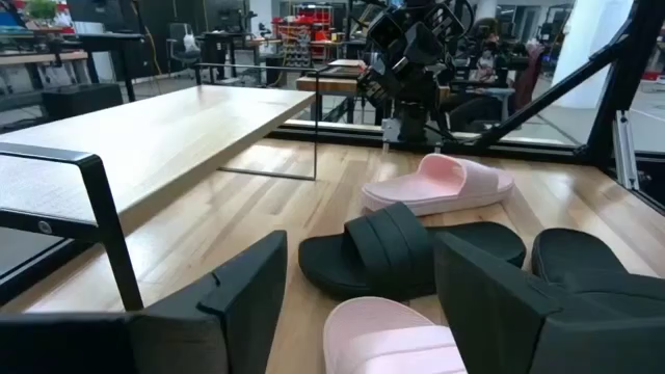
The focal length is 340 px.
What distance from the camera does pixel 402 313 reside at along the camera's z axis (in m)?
0.279

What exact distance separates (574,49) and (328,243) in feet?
14.873

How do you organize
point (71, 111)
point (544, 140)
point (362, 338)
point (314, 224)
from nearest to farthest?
point (362, 338)
point (314, 224)
point (544, 140)
point (71, 111)

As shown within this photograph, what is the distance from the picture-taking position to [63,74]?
3.180 metres

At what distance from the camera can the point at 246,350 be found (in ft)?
0.232

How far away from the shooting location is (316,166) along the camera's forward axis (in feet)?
2.031

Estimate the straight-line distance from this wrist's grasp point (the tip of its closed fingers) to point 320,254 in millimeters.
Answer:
255

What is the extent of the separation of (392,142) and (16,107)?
361.9 centimetres

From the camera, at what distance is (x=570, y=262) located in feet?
1.102

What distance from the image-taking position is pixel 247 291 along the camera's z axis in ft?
0.229

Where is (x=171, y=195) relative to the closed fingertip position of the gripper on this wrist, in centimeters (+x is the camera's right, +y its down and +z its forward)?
(-11.2, -1.5, 10.1)

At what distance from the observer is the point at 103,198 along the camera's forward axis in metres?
0.160

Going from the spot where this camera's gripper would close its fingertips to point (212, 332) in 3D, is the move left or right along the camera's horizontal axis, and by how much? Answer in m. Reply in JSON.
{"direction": "left", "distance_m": 0.030}

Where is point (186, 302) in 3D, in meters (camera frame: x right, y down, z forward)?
(-0.027, 0.021, 0.062)

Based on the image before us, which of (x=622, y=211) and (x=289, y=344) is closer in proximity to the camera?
(x=289, y=344)

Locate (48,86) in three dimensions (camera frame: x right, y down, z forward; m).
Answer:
(-2.656, -0.957, 3.088)

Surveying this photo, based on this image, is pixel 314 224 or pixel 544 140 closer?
pixel 314 224

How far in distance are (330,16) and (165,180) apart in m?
4.907

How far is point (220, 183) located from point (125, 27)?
4035 millimetres

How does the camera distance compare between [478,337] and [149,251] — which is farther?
[149,251]

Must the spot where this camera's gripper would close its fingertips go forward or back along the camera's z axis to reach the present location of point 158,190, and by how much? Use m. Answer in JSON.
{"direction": "forward", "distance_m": 0.090}

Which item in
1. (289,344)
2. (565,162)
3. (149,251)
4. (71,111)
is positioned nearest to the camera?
(289,344)

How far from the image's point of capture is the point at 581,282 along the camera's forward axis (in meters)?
0.319

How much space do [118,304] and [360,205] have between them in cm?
32.0

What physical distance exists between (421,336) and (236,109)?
314mm

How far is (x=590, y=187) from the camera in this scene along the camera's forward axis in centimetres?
58.3

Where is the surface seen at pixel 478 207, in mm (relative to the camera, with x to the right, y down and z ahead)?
(216, 26, 505)
